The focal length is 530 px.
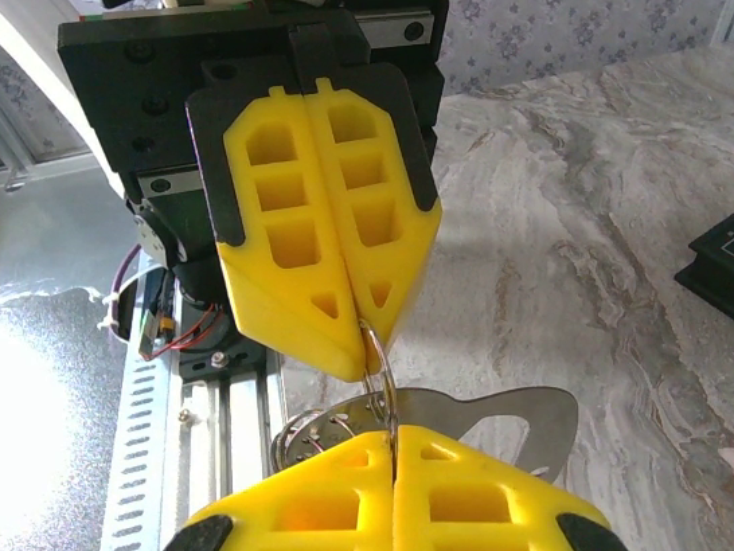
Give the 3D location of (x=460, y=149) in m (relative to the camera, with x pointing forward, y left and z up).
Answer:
(0.605, -0.109, 0.147)

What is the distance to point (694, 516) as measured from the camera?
1.056ft

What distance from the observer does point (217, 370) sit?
43.0cm

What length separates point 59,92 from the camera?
36.9cm

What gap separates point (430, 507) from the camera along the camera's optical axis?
0.233 feet

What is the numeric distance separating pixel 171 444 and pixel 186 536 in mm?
373

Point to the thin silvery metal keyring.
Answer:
(382, 363)

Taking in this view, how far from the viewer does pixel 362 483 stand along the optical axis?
7.3 cm

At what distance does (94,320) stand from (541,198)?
44.9 cm

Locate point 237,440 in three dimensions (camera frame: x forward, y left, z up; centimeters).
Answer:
(39.6, 9.6, -12.2)

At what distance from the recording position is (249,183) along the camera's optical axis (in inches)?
4.46

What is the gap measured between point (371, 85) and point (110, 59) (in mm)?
61

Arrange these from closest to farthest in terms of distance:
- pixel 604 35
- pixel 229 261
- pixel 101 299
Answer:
pixel 229 261 → pixel 101 299 → pixel 604 35

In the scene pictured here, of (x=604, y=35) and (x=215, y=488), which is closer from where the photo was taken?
(x=215, y=488)

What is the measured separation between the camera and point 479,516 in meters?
0.074

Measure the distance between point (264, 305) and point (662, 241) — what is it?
47.2 cm

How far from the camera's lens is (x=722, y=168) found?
0.533 m

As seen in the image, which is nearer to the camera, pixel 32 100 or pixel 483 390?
pixel 483 390
